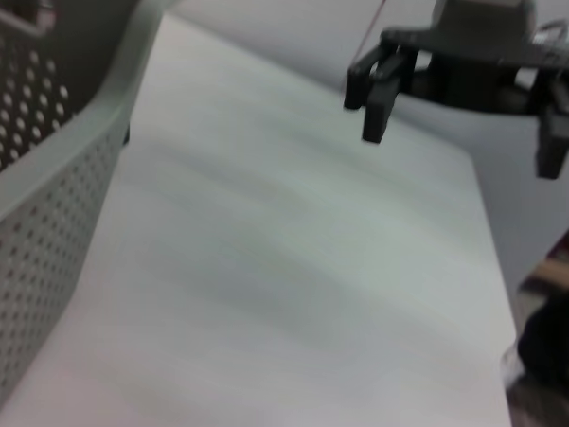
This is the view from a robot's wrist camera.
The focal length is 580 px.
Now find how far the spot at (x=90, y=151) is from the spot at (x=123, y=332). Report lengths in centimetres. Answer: I'd say 14.2 centimetres.
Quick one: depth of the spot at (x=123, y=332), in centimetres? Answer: It's 32.5 centimetres away.
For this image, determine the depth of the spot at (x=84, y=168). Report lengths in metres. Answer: It's roughly 0.222 metres from the lens.
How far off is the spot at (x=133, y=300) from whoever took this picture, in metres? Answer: The depth is 0.346 metres.
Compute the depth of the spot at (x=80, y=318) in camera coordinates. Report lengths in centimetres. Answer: Maybe 32.0 centimetres.
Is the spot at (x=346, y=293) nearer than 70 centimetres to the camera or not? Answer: yes
